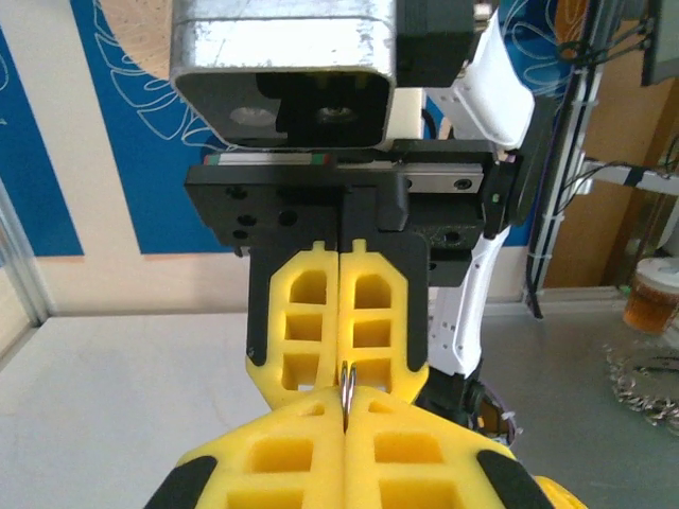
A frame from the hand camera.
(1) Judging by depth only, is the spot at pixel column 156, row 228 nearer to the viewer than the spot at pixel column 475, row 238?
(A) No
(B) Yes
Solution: A
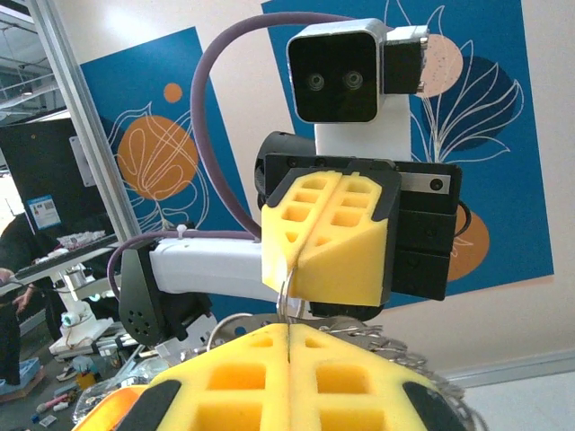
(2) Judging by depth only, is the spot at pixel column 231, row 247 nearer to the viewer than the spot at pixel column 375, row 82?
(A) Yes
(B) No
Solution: B
